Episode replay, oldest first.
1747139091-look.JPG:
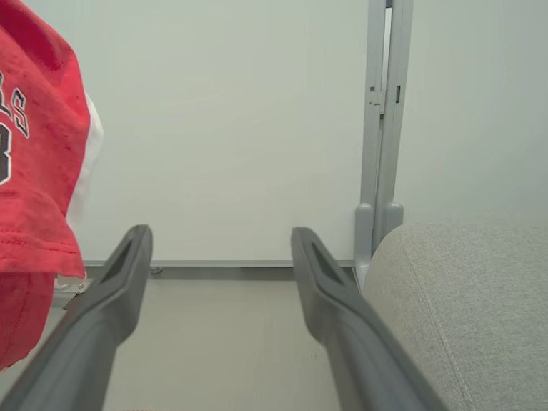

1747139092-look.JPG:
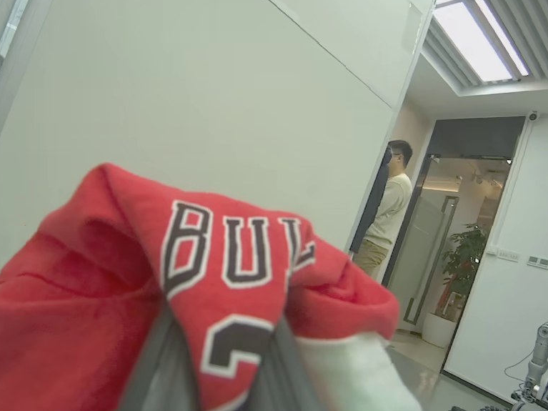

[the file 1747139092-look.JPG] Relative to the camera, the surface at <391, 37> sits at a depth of 115.1 centimeters.
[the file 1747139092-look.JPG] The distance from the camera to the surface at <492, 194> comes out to 389.2 centimeters.
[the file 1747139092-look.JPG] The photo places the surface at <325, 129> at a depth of 102.6 centimeters.
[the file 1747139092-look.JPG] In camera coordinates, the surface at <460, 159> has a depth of 417.2 centimeters.
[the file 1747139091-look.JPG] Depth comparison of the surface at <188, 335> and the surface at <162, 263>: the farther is the surface at <162, 263>.
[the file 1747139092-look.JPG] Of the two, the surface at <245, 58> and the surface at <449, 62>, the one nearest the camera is the surface at <245, 58>.
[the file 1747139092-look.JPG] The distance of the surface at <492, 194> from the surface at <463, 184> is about 39.2 centimeters.
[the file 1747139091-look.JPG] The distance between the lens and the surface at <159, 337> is 80.1 centimeters.
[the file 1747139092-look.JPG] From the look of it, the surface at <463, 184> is 425.4 centimeters from the camera.
